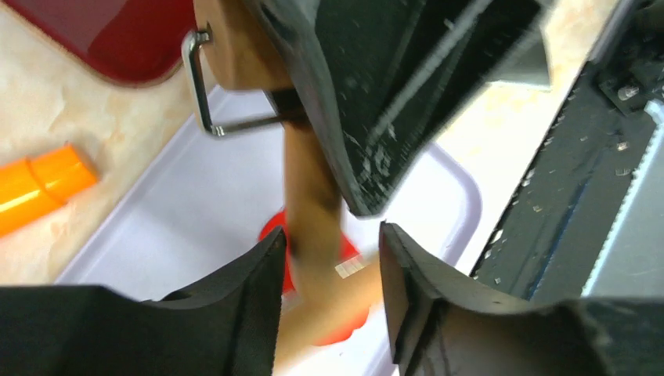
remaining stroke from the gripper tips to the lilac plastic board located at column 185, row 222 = 4.1 cm
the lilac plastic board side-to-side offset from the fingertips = left 9.7 cm
